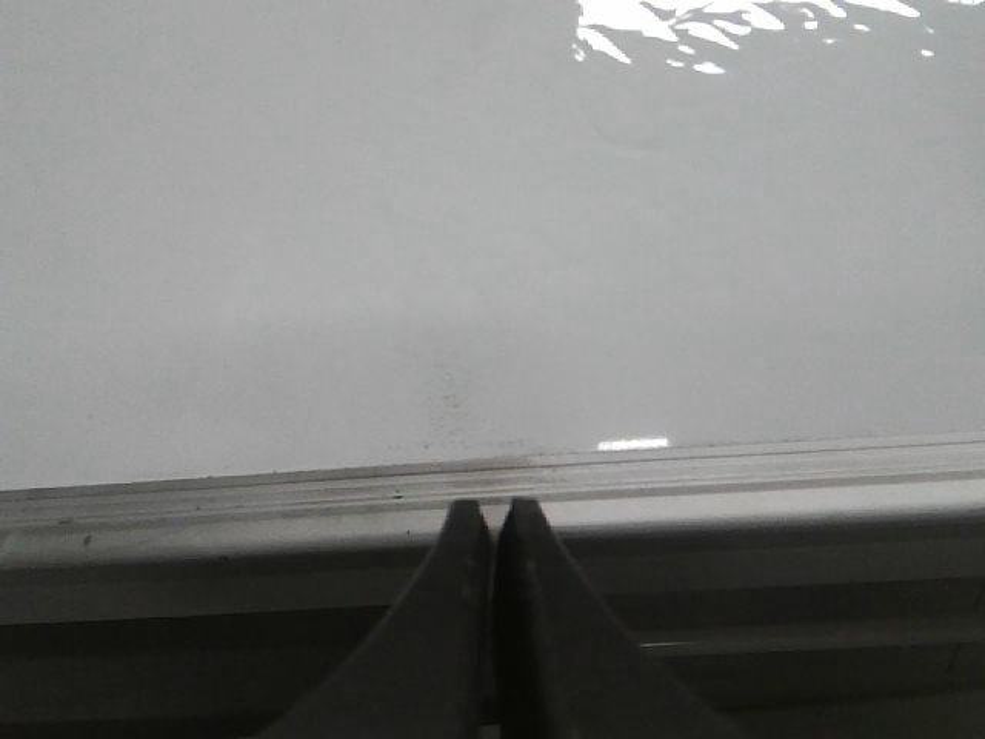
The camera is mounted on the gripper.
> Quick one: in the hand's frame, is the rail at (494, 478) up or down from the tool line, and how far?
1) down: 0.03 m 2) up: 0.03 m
1) down: 0.03 m
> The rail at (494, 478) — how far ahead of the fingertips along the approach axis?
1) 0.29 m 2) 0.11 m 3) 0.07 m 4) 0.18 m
3) 0.07 m
